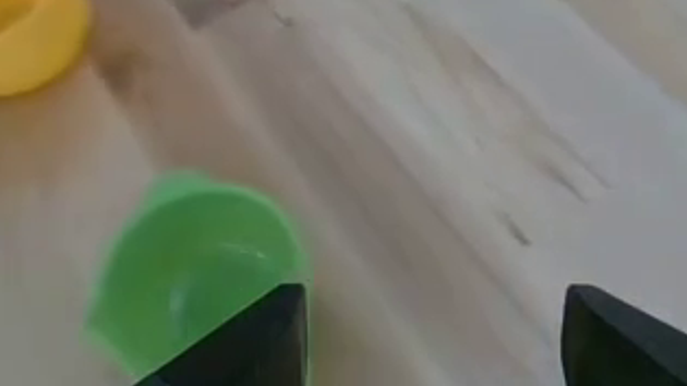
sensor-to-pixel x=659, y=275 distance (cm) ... 23.0
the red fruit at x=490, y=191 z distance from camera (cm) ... not in the image
